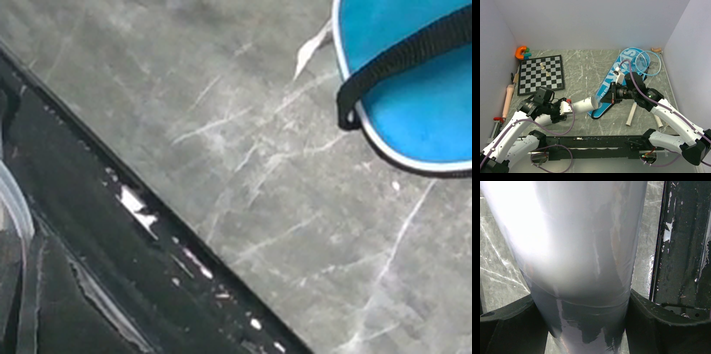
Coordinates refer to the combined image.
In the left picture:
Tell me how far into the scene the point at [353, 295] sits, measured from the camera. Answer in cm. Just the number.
37.4
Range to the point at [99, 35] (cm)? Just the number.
44.6
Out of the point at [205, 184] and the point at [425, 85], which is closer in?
point at [425, 85]
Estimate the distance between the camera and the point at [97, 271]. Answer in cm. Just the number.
45.9
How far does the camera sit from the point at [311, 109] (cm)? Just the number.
37.7
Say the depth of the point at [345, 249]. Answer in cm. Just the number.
37.4
